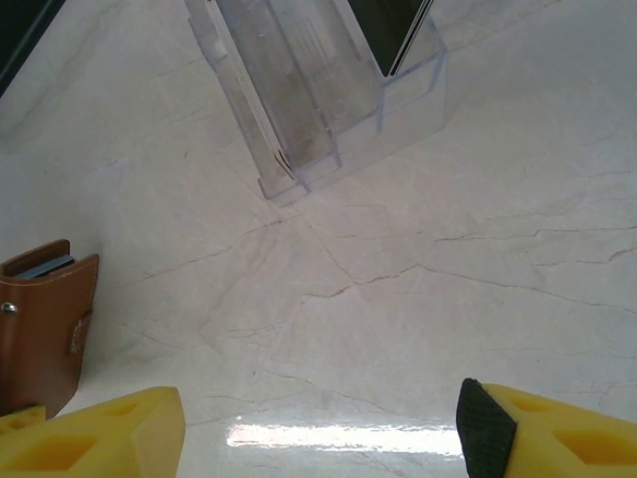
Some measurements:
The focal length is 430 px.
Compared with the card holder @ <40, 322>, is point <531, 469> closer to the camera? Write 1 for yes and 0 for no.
1
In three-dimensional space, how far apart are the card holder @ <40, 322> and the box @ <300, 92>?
about 7.6 inches
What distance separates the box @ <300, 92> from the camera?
about 9.7 inches
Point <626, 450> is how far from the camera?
about 2.5 inches
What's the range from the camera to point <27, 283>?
about 8.6 inches
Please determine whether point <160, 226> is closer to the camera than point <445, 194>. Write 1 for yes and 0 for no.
0
